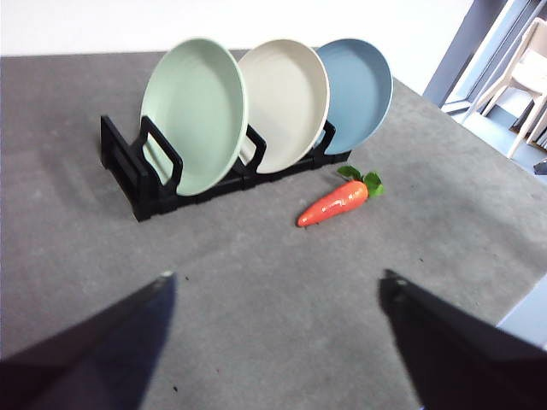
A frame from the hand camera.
How far off is the surface at column 336, row 156 from whoever took this picture, in inches? Roughly is fine.
Answer:
27 in.
camera to the surface at column 398, row 26 distance pls
In inches, please. Roughly is fine.
Answer:
47 in.
Find the depth of the surface at column 75, row 170. In inches, please. Roughly is fine.
Answer:
20 in.
the surface at column 426, row 71 further from lens than the surface at column 467, row 237
Answer yes or no.
Answer:
Yes.
So how far away from us is the surface at column 285, row 384 in this picture, in inches? Roughly is fine.
Answer:
15 in.
Can you tell how far the surface at column 220, row 284 is from the camera, in inches? Roughly is fine.
Answer:
18 in.
